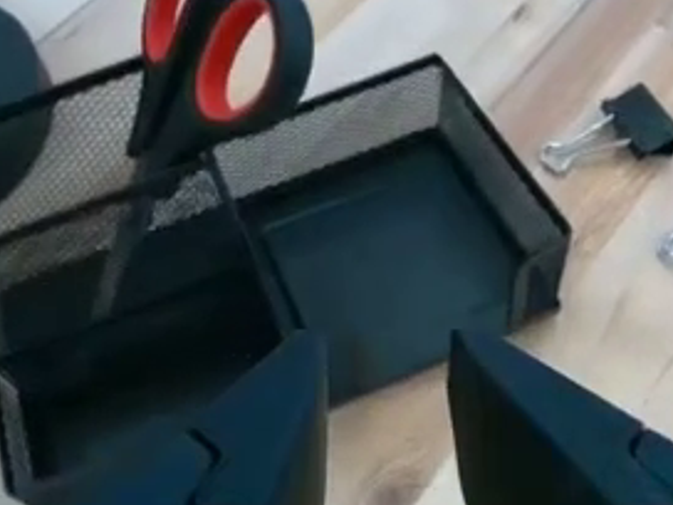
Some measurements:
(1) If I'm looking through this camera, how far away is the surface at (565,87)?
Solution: Around 14.8 inches.
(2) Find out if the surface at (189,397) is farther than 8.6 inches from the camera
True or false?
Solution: True.
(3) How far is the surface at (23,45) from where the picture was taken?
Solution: Around 15.3 inches.
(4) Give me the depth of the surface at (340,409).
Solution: Around 11.8 inches.
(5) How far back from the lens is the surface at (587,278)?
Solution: Around 12.7 inches.
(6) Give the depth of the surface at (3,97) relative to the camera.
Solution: Around 14.6 inches.
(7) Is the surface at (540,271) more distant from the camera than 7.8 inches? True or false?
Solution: True.
